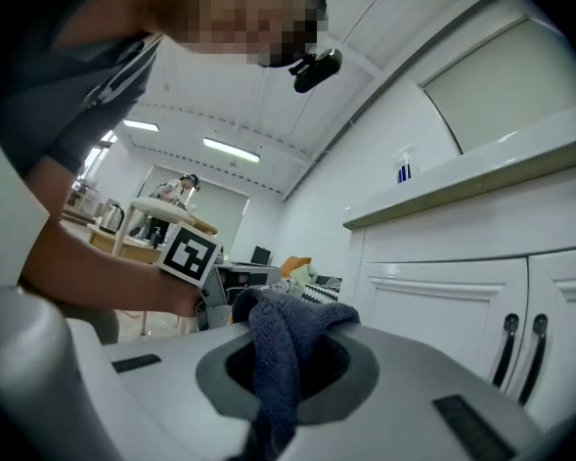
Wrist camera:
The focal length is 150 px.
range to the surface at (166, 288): 0.156 m
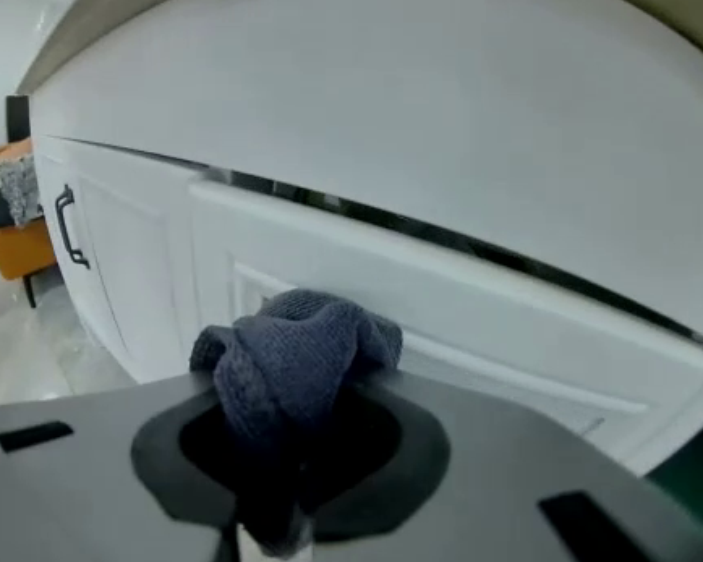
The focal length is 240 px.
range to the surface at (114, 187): 0.132 m
